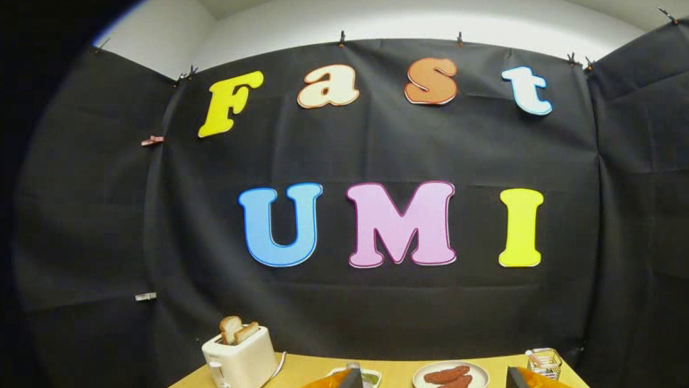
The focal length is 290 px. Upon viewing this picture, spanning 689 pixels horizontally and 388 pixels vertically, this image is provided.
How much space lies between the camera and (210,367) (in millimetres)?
588

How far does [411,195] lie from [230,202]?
67.6 centimetres

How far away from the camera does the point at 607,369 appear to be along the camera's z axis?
0.531m

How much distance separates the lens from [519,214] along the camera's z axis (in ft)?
2.817

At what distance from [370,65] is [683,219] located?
129.2cm

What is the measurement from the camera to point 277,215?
1.027m

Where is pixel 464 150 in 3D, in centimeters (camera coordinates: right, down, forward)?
(40.2, -18.7, 95.3)

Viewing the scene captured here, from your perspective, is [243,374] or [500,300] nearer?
[243,374]

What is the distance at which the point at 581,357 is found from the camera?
2.235ft

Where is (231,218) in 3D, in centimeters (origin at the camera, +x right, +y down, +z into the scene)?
(-43.8, 8.1, 106.8)

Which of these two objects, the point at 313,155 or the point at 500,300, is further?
the point at 313,155

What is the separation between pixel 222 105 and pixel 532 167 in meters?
1.331

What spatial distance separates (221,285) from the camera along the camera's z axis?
1.024 m

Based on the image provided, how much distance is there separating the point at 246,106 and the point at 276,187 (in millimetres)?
474

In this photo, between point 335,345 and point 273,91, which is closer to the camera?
point 335,345

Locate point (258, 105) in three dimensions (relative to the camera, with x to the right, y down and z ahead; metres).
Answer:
(-0.389, -0.435, 1.168)

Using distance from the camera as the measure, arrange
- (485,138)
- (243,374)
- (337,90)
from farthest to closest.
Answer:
1. (337,90)
2. (485,138)
3. (243,374)

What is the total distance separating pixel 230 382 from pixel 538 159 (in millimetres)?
1266

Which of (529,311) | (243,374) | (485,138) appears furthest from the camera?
(485,138)

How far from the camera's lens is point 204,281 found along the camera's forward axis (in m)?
1.044

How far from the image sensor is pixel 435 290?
0.859 meters

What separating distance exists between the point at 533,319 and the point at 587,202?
0.554m

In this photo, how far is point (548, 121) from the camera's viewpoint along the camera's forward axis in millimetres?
921
